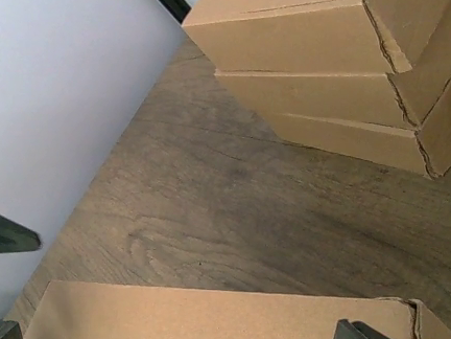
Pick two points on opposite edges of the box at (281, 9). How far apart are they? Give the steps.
True span ≈ 19.3 cm
Edges: (192, 9), (444, 9)
Span in pixels = 444 - 192 = 252 px
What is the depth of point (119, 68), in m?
0.815
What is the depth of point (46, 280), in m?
0.707
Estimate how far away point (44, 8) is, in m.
0.713
